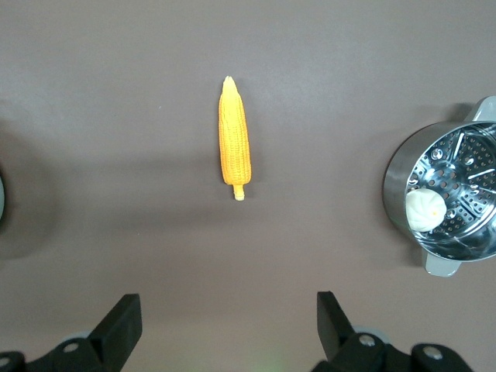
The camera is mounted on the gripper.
How far is the corn at <233, 132> from me, looking through this camera? Measure in centimeters. Digits only. Answer: 48.7
How much is the width of the corn at <233, 132>? Measure in centimeters. Digits only. Answer: 4.6
What's the biggest dimension of the corn at <233, 132>? Measure in centimeters. Digits only. Answer: 20.9
